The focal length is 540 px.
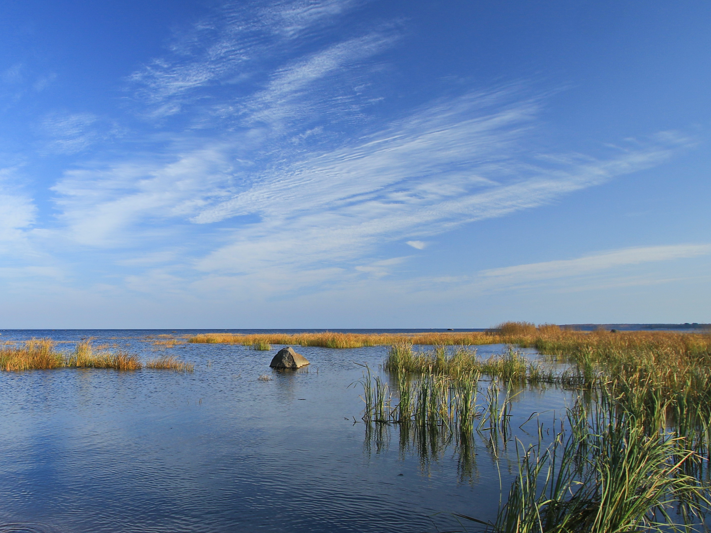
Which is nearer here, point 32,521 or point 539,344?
point 32,521

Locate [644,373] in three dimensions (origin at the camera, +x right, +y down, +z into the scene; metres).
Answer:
(7.41, 3.06, 16.39)

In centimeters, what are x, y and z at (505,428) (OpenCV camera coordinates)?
(355, 416, 1424)

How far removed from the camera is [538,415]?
16803mm

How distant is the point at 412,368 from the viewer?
24.3 meters

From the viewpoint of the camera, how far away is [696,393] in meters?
14.5

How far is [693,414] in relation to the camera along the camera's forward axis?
44.0 ft

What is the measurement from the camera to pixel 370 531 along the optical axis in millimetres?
7435

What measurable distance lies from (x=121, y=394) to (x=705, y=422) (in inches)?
694

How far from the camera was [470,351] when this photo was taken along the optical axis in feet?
102

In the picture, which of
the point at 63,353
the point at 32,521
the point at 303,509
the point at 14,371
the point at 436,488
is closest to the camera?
the point at 32,521

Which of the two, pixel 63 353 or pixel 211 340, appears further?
pixel 211 340

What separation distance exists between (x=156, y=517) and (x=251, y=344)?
51.0 m

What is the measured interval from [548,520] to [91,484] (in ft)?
23.6

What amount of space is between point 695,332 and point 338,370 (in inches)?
1159

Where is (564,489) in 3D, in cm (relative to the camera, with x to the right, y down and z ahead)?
(239, 273, 691)

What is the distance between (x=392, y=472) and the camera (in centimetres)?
1054

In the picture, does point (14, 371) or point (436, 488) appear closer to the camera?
point (436, 488)

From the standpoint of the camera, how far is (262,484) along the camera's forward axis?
9202 millimetres

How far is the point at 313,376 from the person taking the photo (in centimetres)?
2737

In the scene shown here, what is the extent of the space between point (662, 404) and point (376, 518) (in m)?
5.45

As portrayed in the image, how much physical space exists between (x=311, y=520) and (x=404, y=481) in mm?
2845

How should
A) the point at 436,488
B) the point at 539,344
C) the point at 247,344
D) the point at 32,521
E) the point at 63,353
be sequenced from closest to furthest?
the point at 32,521, the point at 436,488, the point at 63,353, the point at 539,344, the point at 247,344
